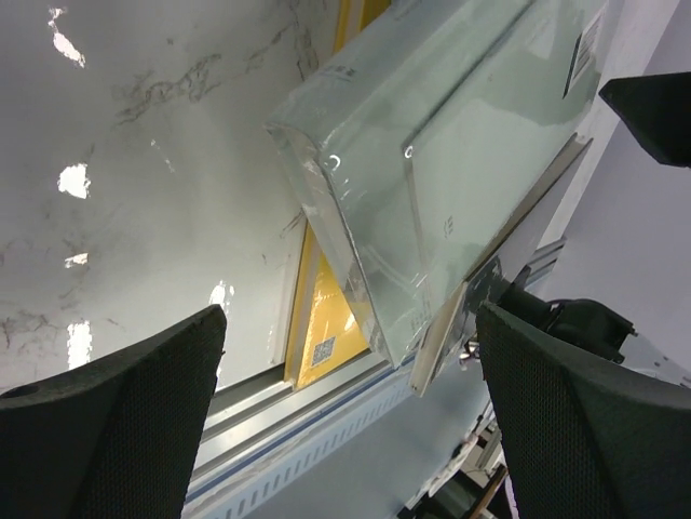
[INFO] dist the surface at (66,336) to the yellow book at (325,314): 12.8 centimetres
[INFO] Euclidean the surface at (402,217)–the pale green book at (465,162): 3.6 centimetres
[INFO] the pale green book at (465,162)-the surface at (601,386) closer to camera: the surface at (601,386)
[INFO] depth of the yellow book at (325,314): 24.3 centimetres
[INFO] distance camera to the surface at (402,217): 13.2 centimetres
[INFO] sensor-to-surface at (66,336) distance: 14.9 centimetres
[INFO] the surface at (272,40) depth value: 15.6 centimetres
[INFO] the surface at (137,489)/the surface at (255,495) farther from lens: the surface at (255,495)
